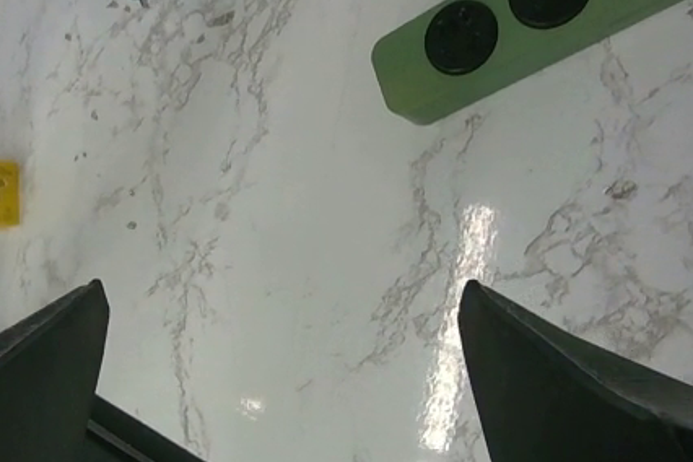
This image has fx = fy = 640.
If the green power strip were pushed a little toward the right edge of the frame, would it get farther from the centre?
yes
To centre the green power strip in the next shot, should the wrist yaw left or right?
right
